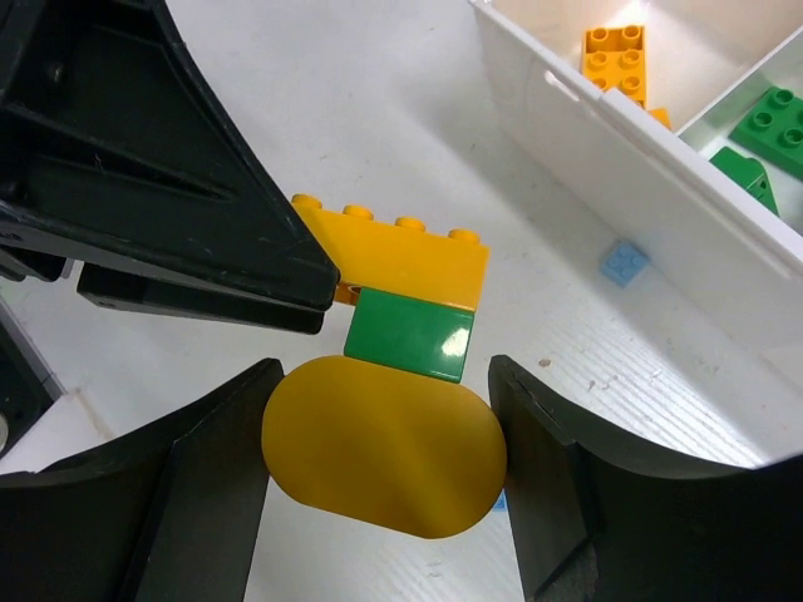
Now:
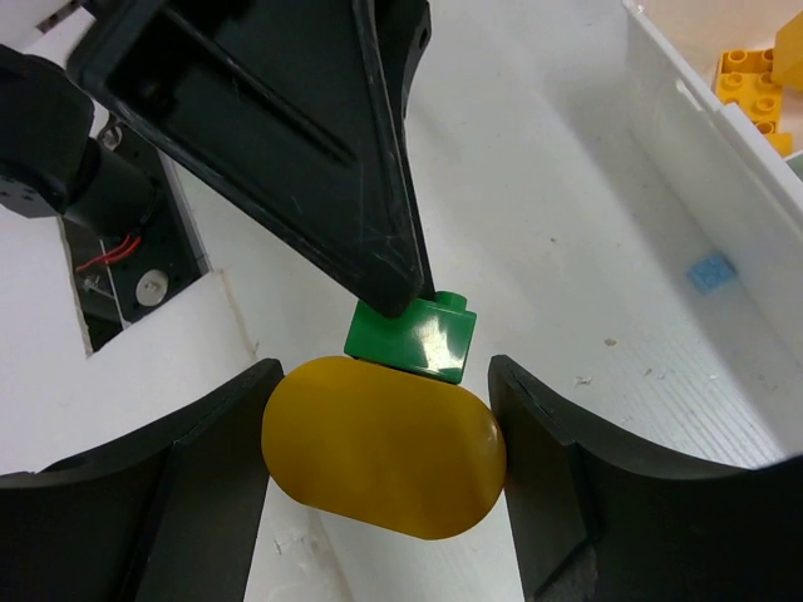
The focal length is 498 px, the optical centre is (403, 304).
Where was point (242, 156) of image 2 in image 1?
moved
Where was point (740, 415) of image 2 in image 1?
[694, 407]
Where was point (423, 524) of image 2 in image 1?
moved
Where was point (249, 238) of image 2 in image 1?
[105, 341]
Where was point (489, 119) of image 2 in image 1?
[353, 147]
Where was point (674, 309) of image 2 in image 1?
[598, 310]
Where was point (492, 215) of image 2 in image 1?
hidden
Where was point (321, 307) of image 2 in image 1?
hidden
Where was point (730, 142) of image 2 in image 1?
[620, 129]
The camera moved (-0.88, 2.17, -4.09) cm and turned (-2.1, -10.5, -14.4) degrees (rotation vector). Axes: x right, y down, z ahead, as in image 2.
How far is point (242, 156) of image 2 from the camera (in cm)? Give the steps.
Match in image 1: it moved, so can't triangulate
Depth by eye ≈ 10.4 cm
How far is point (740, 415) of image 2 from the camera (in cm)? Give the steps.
Match in image 1: (694, 407)
Lens distortion: small
With the camera's turn undone = (694, 407) rotated by (2.1, 10.5, 14.4) degrees = (789, 490)
Parallax in y = 490 - 415 = 75 px
Pixels from centre = 490 - 304 = 186 px
Depth = (focal length · move down - pixels from centre · move ahead) / parallax = (498 · 2.17 - 186 · (-4.09)) / 75 = (1080.66 - (-760.74)) / 75 = 1841.4 / 75 = 24.6 cm
